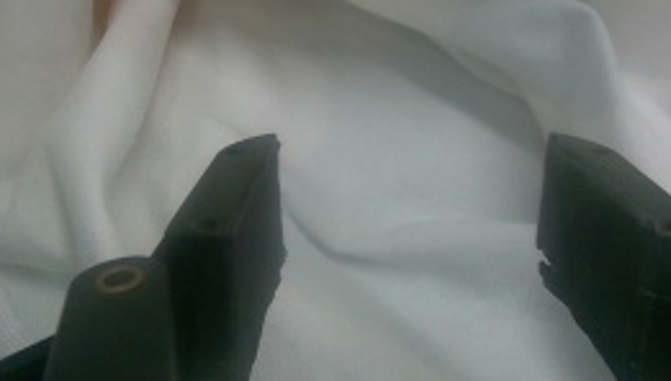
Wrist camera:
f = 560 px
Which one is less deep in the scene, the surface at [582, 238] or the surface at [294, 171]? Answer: Should be the surface at [582, 238].
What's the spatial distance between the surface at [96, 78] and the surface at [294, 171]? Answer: That's roughly 62 millimeters.
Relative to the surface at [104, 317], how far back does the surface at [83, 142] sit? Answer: The gap is 81 millimeters.
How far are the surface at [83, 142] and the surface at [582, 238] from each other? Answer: I'd say 119 millimeters.
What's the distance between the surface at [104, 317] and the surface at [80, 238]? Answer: 82 millimeters
